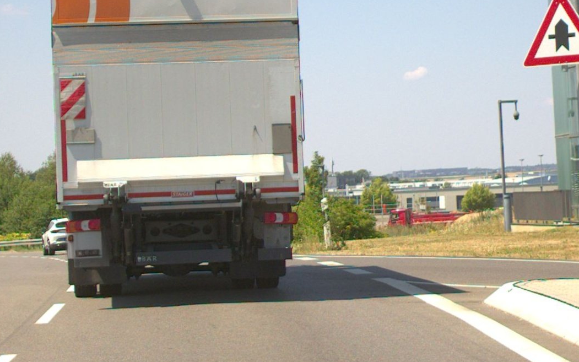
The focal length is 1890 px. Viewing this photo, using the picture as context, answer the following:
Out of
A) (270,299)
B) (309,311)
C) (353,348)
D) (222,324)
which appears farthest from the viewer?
(270,299)

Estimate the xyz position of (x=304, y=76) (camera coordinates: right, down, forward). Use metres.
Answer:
(0.15, -1.04, 18.98)

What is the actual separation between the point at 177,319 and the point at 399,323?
8.31 ft

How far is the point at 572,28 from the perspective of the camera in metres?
18.2

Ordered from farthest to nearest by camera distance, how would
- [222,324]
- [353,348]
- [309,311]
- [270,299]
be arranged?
[270,299] > [309,311] > [222,324] > [353,348]

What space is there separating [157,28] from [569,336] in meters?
5.96

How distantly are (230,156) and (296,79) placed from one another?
1.02 metres

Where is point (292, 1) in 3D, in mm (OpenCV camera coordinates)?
(28, -1796, 18999)

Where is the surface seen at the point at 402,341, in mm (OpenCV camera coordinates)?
(897, 1264, 14963)

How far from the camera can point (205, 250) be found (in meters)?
19.5

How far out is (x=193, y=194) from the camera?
62.1 ft

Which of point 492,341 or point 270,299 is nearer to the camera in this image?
point 492,341

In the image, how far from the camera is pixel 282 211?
20.1m

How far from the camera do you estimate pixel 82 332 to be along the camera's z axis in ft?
56.4

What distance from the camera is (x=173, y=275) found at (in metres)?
21.9

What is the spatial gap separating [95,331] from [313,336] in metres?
2.45

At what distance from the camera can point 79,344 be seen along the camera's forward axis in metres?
16.1

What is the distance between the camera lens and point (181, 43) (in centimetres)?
1888

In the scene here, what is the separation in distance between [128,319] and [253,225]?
1.60 meters

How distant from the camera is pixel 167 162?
1884 centimetres

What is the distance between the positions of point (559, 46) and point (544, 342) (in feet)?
14.3

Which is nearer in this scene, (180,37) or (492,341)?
(492,341)

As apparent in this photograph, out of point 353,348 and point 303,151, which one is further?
point 303,151
